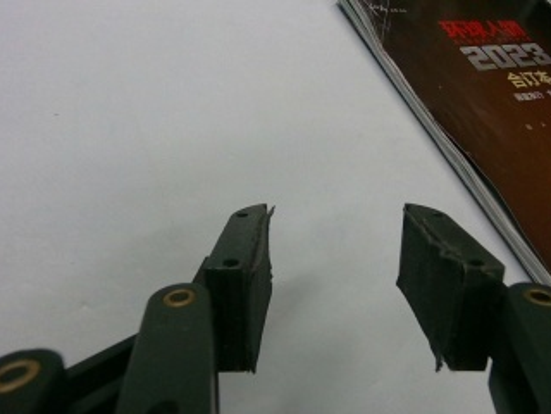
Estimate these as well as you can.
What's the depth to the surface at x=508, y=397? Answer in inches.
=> 2.4 in
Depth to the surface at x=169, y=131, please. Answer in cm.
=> 16.6 cm
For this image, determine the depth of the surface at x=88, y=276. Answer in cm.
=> 12.7 cm
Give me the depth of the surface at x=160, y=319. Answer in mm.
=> 64 mm
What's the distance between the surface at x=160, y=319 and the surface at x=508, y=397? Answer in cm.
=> 6.1 cm
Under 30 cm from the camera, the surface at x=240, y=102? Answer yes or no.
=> yes
